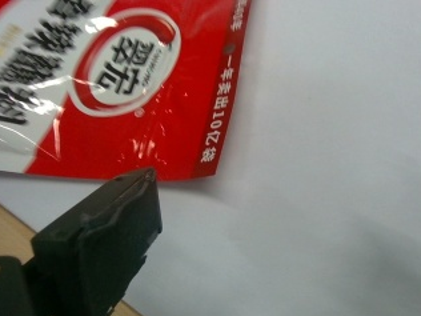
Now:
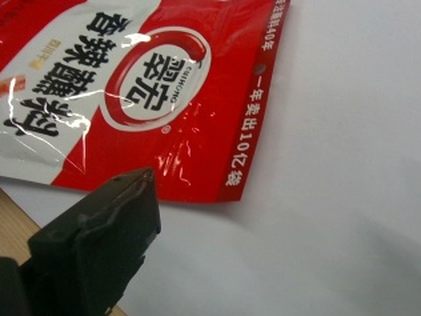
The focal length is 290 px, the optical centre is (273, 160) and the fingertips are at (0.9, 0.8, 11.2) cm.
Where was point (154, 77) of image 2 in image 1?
[124, 62]
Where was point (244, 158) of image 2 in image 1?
[217, 135]
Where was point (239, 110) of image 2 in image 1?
[210, 89]
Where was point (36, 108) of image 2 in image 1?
[0, 97]
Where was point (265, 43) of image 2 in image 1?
[234, 23]
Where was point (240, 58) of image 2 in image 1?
[209, 38]
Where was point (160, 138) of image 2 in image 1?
[134, 121]
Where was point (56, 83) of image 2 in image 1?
[19, 70]
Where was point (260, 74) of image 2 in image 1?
[230, 53]
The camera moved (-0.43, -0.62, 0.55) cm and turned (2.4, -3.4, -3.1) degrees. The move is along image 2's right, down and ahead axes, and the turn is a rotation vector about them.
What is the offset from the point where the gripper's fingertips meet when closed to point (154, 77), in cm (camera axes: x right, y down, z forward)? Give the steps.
Match in image 1: (124, 62)
Lens distortion: small
Without the rotation = (124, 62) rotated by (-2.4, 3.4, 3.1) degrees = (152, 71)
Shift in y = 71 − 77 = -6 px, too small to triangulate
Estimated depth ≈ 17.7 cm
Right of the camera = (x − centre x) × depth ÷ focal length = (154 − 273) × 17.7 ÷ 290 = -7.3 cm
Down from the camera = (y − centre y) × depth ÷ focal length = (77 − 160) × 17.7 ÷ 290 = -5.1 cm
From the fingertips = (right, down, depth) − fingertips = (-7.3, -5.1, 17.7) − (0.9, 0.8, 11.2) = (-8.2, -5.9, 6.5) cm
Between the fingers? no
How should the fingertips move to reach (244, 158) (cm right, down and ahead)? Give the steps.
Match in image 1: (217, 135)
Lens distortion: small
Without the rotation = (217, 135) rotated by (-2.4, 3.4, 3.1) degrees = (236, 145)
Shift in y = 145 − 158 = -13 px
Pixels from centre = 145 − 160 = -15 px
Depth = (focal length × move down − pixels from centre × move ahead) ÷ shift = (290 × (-0.62) − (-15) × 0.55) ÷ (-13) = (-179.8 − (-8.25)) ÷ (-13) = -171.55 ÷ (-13) = 13.2 cm
Right of the camera = (x − centre x) × depth ÷ focal length = (244 − 273) × 13.2 ÷ 290 = -1.3 cm
Down from the camera = (y − centre y) × depth ÷ focal length = (158 − 160) × 13.2 ÷ 290 = -0.1 cm
From the fingertips = (right, down, depth) − fingertips = (-1.3, -0.1, 13.2) − (0.9, 0.8, 11.2) = (-2.2, -0.9, 2.0) cm
Between the fingers? no
